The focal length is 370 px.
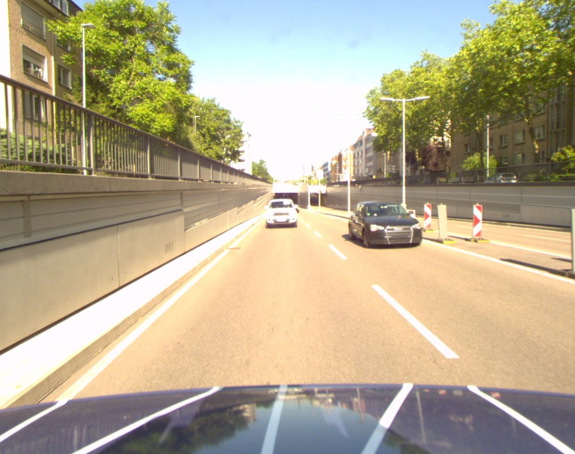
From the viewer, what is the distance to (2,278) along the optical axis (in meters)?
3.48

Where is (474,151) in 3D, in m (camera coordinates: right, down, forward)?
(27.33, -11.04, 53.35)

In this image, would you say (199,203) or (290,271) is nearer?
(290,271)

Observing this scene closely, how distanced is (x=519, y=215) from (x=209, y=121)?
3769 centimetres

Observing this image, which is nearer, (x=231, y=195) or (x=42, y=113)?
(x=42, y=113)

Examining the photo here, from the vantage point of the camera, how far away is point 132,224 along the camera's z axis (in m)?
6.49

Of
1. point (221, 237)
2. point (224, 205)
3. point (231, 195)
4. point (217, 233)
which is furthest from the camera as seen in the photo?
point (231, 195)

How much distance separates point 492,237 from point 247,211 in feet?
53.4

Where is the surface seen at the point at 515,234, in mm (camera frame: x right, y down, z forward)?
(10645, 297, 17326)

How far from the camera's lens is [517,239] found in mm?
14724

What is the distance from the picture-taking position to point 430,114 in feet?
153

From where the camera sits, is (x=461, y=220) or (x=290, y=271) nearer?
(x=290, y=271)

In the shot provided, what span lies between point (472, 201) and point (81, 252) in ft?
92.3

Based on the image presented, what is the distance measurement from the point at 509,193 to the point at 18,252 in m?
25.5

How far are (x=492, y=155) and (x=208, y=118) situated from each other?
1505 inches

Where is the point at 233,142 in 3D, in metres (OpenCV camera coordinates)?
(-7.91, -12.46, 52.93)

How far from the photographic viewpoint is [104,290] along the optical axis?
5491 mm

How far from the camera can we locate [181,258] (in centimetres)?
962

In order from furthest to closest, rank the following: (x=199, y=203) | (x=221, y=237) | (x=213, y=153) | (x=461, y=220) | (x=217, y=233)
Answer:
(x=213, y=153)
(x=461, y=220)
(x=221, y=237)
(x=217, y=233)
(x=199, y=203)

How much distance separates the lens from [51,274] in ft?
13.8

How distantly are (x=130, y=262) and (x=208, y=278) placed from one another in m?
2.14

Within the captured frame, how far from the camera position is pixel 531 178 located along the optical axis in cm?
3192

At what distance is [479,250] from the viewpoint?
11081 mm
